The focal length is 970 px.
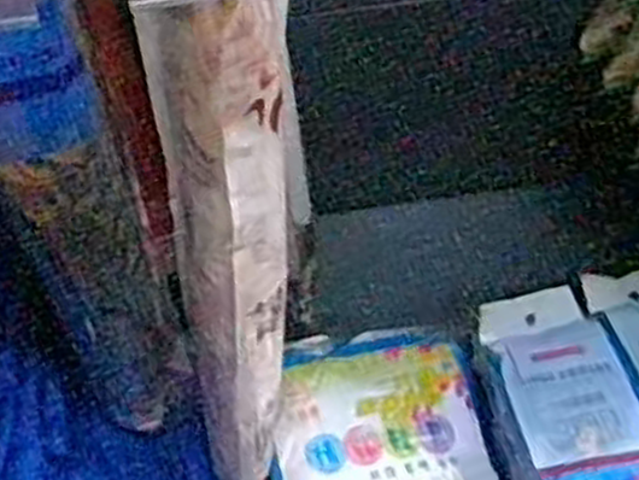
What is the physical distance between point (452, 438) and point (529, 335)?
10.2 centimetres

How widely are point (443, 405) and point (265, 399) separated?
196mm

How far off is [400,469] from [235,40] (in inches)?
18.82

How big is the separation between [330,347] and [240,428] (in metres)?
0.183

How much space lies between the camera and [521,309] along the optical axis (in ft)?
2.705

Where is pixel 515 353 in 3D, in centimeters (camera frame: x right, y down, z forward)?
(14.6, 8.4, 77.4)

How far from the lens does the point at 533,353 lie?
0.775 m

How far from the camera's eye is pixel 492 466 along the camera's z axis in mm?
797

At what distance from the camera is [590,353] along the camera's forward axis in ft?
2.539

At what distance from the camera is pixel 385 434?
789mm

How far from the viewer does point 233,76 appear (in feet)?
1.316

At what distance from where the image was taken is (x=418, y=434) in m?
0.795

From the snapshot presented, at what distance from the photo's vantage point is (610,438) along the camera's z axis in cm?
73.9

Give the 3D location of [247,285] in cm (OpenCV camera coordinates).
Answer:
(-4.1, 2.4, 54.0)

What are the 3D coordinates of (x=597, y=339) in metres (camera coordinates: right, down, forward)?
(0.208, 0.073, 0.784)

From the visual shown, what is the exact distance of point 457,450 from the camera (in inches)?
31.45
